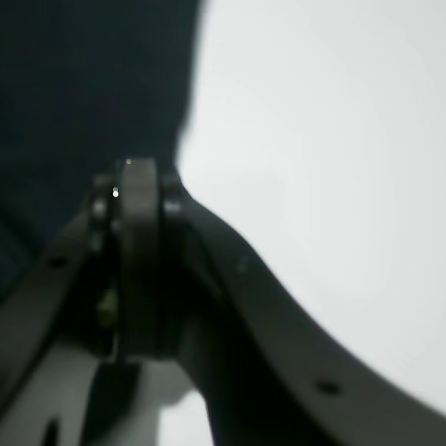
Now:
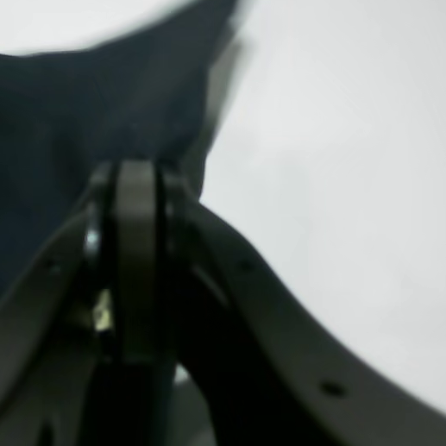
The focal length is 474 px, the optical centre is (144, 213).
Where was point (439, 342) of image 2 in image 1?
[356, 265]
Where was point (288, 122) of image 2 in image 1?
[297, 66]
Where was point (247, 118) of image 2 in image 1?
[268, 53]
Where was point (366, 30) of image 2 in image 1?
[372, 13]
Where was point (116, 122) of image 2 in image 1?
[173, 20]
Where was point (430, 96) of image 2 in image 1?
[402, 79]
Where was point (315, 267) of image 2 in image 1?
[285, 185]
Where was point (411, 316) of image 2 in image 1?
[342, 241]
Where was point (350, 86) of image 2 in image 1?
[349, 52]
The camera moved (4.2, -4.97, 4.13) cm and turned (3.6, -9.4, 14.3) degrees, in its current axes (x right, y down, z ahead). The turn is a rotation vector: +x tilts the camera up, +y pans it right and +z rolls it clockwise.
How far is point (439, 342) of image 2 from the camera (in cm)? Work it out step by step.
In image 1: (356, 265)
Lens distortion: small
With the camera's turn undone = (356, 265) rotated by (-3.6, 9.4, -14.3) degrees = (470, 232)
Disparity in y = 232 − 342 = -110 px
Pixels from centre = 232 − 213 = 19 px
Depth = (focal length × move down − pixels from centre × move ahead) / disparity = (474 × (-4.97) − 19 × 4.13) / (-110) = (-2355.78 − 78.47) / (-110) = -2434.25 / (-110) = 22.1 cm
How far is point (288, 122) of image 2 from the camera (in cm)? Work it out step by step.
In image 1: (297, 66)
Lens distortion: small
With the camera's turn undone = (297, 66) rotated by (-3.6, 9.4, -14.3) degrees = (343, 46)
Disparity in y = 46 − 122 = -76 px
Pixels from centre = 46 − 213 = -167 px
Depth = (focal length × move down − pixels from centre × move ahead) / disparity = (474 × (-4.97) − (-167) × 4.13) / (-76) = (-2355.78 − (-689.71)) / (-76) = -1666.07 / (-76) = 21.9 cm
